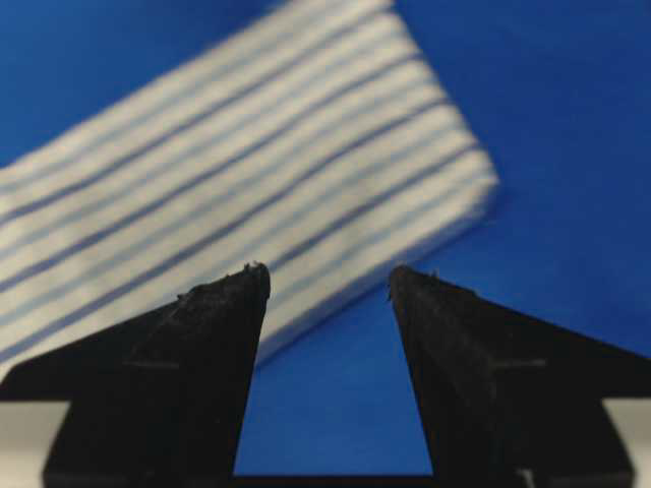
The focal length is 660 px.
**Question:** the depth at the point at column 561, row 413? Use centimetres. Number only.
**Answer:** 7.9

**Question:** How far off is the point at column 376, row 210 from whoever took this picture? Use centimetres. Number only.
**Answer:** 29.2

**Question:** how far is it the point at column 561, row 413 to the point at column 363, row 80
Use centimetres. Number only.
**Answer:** 25.3

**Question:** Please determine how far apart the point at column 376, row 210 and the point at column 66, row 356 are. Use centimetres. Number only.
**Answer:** 21.3

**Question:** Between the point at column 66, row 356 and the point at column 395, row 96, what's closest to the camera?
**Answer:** point at column 66, row 356

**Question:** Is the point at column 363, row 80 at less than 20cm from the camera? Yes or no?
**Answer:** no

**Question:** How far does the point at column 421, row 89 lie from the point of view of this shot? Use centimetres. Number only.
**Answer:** 30.9

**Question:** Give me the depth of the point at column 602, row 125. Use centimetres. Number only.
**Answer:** 31.0

